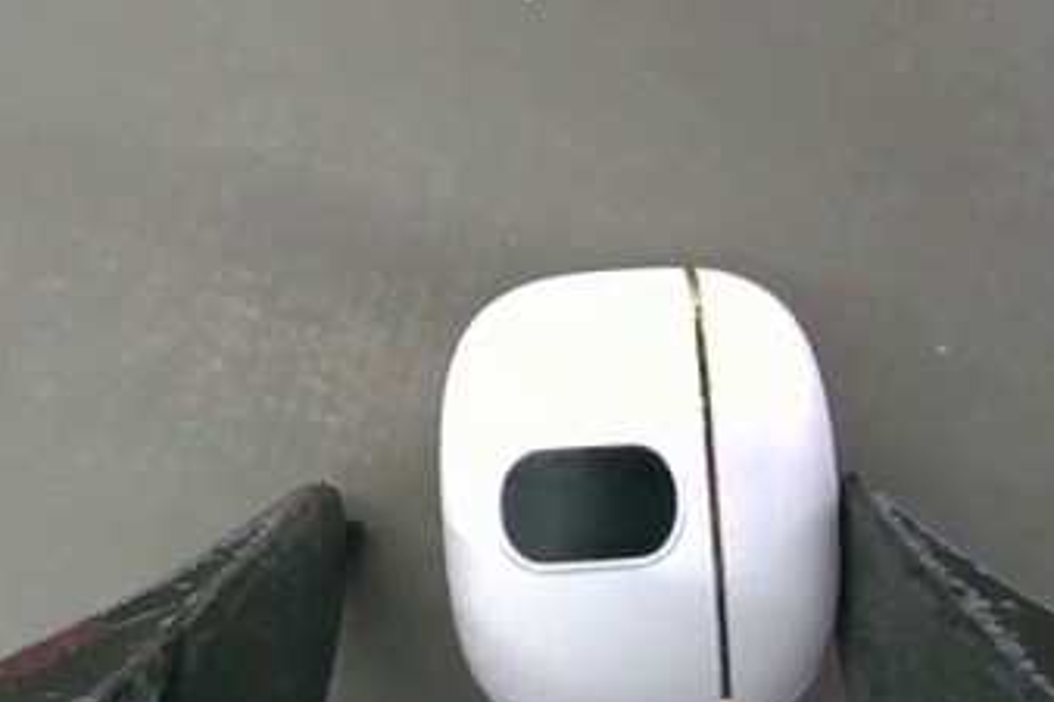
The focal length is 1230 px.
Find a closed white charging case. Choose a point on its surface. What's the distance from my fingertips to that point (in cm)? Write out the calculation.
Where the fingertips would meet: pixel (589, 522), depth ≈ 14.9 cm
Closed white charging case: pixel (634, 503), depth ≈ 13.0 cm
Forward = object depth − fingertip depth = 13.0 − 14.9 = -1.9 cm
Right of the fingertips ≈ 0.5 cm
Down from the fingertips ≈ -0.4 cm
Total distance = √(forward² + right² + down²) = √((-1.9)² + 0.5² + (-0.4)²) = 2.0 cm
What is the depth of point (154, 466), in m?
0.153
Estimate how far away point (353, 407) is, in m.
0.155
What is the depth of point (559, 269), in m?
0.155
